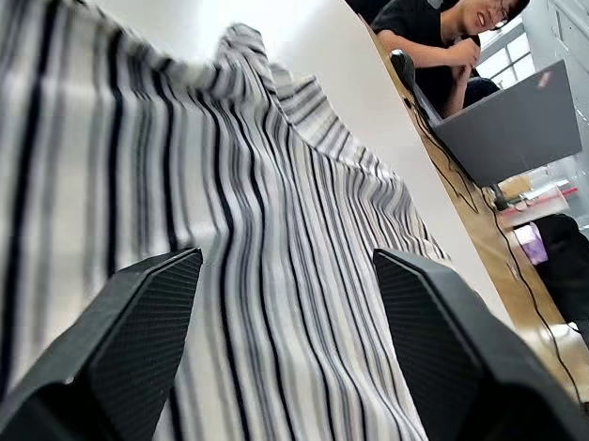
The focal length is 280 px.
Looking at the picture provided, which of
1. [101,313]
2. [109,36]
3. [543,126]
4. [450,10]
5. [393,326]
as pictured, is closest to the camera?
[101,313]

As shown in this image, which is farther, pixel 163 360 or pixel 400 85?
pixel 400 85

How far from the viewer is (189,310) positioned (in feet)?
0.301

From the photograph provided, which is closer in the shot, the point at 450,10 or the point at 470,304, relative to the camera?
the point at 470,304

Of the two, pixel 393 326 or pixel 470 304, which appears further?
pixel 393 326

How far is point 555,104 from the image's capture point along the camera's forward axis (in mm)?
595

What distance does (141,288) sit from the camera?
0.213 ft

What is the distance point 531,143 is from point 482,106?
0.658ft

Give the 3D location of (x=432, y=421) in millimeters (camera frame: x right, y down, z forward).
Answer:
(32, 47, 64)

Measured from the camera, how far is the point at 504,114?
62.1cm

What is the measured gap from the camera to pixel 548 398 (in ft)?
0.136

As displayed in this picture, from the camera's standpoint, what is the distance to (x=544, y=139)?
2.226 ft

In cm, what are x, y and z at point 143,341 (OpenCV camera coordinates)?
(-3.4, 2.7, 6.3)

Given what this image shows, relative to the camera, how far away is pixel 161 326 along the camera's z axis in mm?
71

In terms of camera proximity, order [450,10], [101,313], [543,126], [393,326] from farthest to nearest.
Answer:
1. [450,10]
2. [543,126]
3. [393,326]
4. [101,313]

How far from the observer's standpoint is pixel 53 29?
0.100 m

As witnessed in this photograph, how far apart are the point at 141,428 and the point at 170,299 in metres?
0.030

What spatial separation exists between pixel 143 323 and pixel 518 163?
0.943 meters

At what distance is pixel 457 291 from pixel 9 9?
0.159 m

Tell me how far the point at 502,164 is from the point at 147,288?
920 mm

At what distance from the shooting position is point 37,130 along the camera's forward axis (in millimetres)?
84

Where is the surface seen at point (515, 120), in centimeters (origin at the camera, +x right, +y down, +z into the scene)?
(47.6, -21.5, 63.3)

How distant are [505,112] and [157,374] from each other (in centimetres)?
77.0
